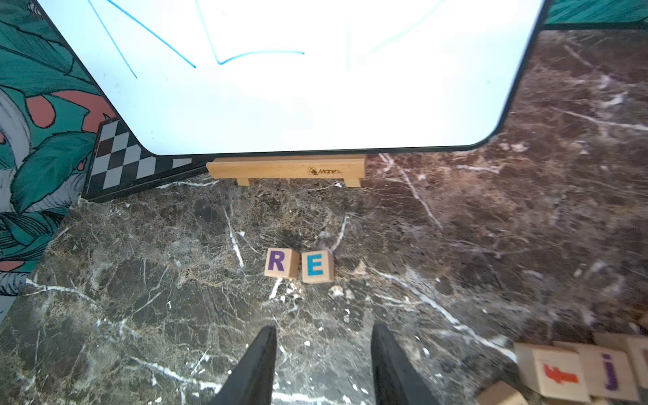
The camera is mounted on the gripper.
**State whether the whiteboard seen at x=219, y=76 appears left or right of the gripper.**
I'm going with left.

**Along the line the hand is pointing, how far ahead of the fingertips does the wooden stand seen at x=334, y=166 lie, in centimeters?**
The wooden stand seen at x=334, y=166: 17.0 centimeters.

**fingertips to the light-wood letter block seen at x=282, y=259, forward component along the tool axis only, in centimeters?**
13.7 centimeters from the fingertips.

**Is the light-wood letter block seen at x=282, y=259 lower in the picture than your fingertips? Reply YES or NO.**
NO.

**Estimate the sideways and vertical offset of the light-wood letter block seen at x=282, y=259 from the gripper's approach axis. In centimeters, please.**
Move 4.4 centimeters to the left and 7.1 centimeters down.

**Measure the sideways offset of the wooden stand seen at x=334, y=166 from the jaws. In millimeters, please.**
Around 12 millimeters to the right.

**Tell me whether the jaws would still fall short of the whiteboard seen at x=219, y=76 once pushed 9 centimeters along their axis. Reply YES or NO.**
YES

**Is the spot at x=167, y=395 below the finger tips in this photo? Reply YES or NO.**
YES.

